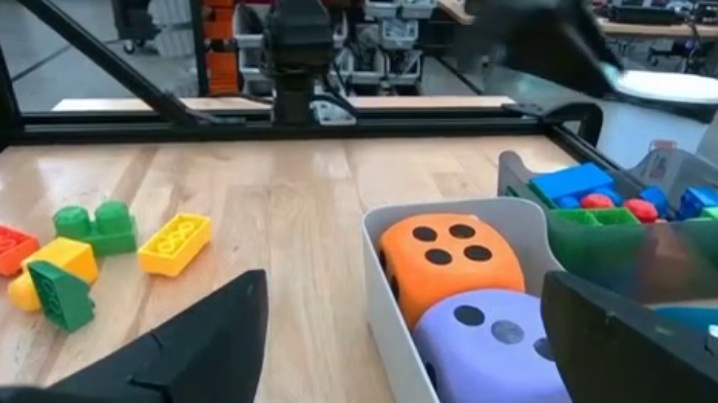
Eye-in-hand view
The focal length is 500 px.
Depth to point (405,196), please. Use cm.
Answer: That's 54.9 centimetres.
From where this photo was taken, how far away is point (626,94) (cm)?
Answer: That's 191.3 centimetres.
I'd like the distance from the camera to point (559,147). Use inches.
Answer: Approximately 27.3 inches.
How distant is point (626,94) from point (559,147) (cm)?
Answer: Around 147.3 centimetres.
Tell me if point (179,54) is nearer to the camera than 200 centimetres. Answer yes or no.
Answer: no
